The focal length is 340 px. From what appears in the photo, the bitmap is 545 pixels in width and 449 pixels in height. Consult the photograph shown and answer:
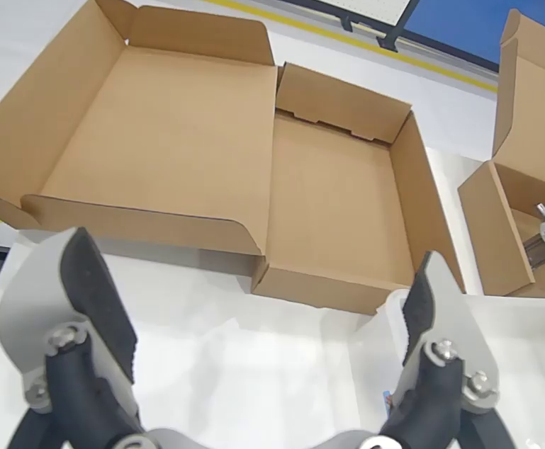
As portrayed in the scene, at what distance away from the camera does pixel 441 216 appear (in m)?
0.41

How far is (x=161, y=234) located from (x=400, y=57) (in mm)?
2484

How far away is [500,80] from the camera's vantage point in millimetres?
532

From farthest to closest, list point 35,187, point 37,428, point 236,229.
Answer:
1. point 35,187
2. point 236,229
3. point 37,428

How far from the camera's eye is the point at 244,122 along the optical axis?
1.293ft

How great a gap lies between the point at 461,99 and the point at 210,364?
2481 millimetres

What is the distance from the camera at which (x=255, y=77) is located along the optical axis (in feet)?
1.47

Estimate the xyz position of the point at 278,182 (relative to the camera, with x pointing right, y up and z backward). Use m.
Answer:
(0.009, 0.054, -0.443)

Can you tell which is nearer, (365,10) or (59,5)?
(59,5)

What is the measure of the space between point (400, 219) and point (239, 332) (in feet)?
0.93

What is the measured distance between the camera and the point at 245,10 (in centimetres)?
199.9

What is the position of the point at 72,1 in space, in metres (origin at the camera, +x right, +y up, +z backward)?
(-0.954, 1.068, -1.555)

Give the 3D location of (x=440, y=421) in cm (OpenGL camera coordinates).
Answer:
(3.5, -4.1, -6.9)

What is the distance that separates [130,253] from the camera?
327 mm

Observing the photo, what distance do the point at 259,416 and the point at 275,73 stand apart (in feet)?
1.34

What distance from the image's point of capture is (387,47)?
232.4 centimetres

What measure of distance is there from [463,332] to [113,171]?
0.32 m

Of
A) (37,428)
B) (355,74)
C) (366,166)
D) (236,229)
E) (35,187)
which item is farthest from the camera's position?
(355,74)

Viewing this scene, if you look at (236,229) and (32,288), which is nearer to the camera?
(32,288)

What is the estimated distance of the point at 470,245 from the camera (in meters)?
0.49

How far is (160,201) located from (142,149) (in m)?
0.07

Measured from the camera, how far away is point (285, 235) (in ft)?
1.31

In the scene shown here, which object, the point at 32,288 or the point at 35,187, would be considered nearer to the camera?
the point at 32,288
